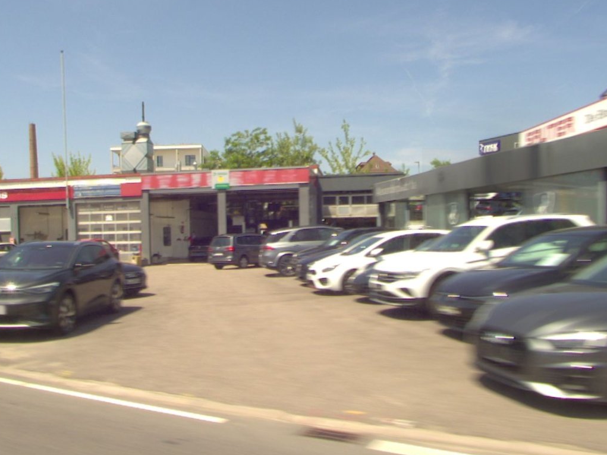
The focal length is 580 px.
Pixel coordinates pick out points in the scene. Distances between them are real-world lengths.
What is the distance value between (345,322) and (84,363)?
4767mm

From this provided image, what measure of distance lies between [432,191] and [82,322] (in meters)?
12.5

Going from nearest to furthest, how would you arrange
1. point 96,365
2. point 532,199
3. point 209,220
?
point 96,365 < point 532,199 < point 209,220

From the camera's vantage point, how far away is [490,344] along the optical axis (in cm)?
588

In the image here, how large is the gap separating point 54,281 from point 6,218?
35.4 meters

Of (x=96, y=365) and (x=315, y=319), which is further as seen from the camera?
(x=315, y=319)

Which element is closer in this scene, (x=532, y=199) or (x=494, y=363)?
(x=494, y=363)

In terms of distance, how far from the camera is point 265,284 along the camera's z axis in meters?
19.3

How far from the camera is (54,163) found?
54.5 metres

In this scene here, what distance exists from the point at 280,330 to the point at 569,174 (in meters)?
7.91

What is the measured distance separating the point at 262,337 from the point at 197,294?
24.9ft

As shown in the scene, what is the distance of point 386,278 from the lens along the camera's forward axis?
426 inches

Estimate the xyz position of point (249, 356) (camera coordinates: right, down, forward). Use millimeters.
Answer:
(-750, 1684, 7835)

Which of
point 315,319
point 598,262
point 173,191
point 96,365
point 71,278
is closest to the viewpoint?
point 598,262

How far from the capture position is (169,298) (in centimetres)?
1575

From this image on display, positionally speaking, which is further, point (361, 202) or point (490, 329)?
point (361, 202)

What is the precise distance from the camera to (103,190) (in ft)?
109

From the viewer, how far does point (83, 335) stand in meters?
9.83

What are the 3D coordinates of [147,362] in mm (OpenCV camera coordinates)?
(-2122, 1751, 7650)

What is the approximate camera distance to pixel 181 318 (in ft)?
38.3

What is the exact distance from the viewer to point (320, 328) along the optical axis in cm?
992

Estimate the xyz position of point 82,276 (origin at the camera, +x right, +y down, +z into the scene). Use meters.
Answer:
(-4.18, 0.88, 10.66)

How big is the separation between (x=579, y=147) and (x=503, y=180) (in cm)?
259
